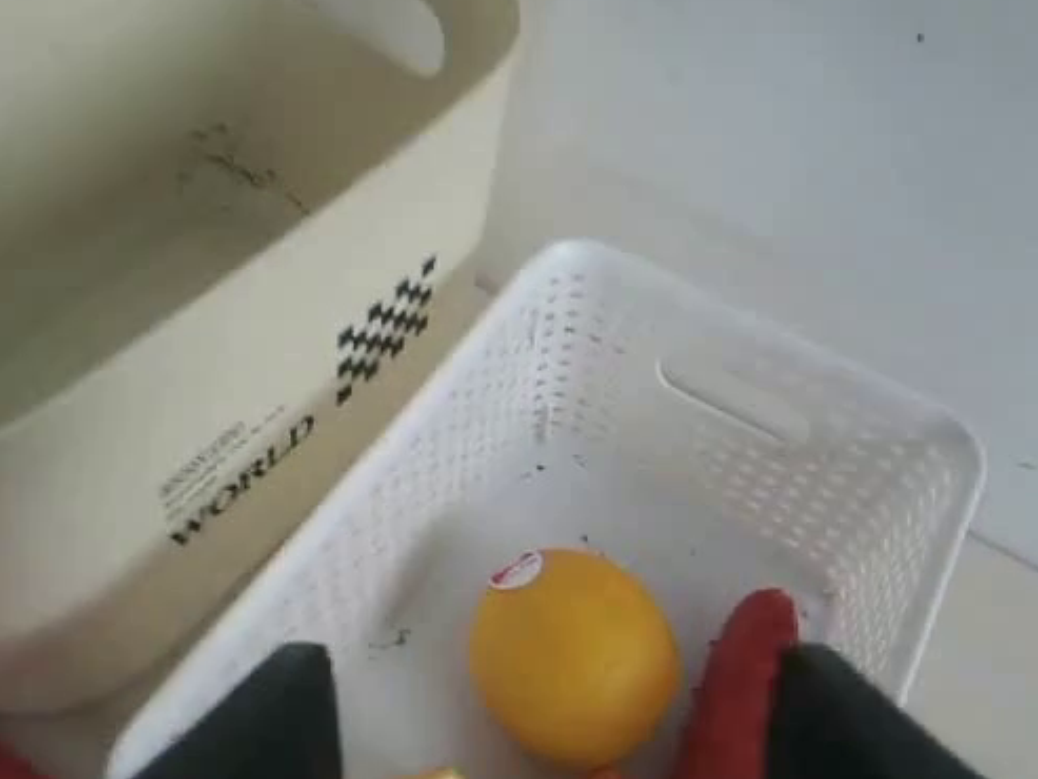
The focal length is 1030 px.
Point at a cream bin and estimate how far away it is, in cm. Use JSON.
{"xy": [133, 283], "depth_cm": 40.2}
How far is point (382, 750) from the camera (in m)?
0.309
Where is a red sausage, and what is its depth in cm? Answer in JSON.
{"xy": [729, 735], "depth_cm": 28.7}
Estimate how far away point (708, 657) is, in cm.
31.8
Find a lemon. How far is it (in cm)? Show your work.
Location: (571, 655)
Opposite edges: (508, 567), (637, 744)
Apparent size = √((637 - 508)² + (744 - 567)²) = 219 px
Physical size ≈ 6.0 cm
Depth = focal length · physical size / apparent size = 1030 · 6.0 / 219 = 28.2 cm
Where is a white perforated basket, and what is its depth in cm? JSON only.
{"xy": [828, 451], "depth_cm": 32.8}
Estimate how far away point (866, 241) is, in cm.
32.5
